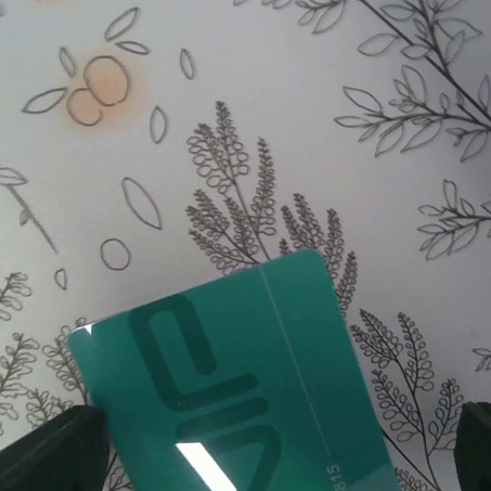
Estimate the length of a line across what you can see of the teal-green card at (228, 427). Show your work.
Physical span ~ 5.3 cm
Endpoints: (124, 462), (363, 382)
Span in pixels = sqrt((363 - 124)**2 + (462 - 382)**2) = 252 px
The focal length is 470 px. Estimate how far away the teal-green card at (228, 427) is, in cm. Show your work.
Depth = focal length * physical span / span in pixels = 470 * 5.3 / 252 = 9.9 cm
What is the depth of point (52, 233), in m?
0.09
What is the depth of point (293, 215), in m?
0.09
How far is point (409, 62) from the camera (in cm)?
8.6
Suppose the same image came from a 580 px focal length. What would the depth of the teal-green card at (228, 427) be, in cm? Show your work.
Depth = focal length * physical span / span in pixels = 580 * 5.3 / 252 = 12.2 cm
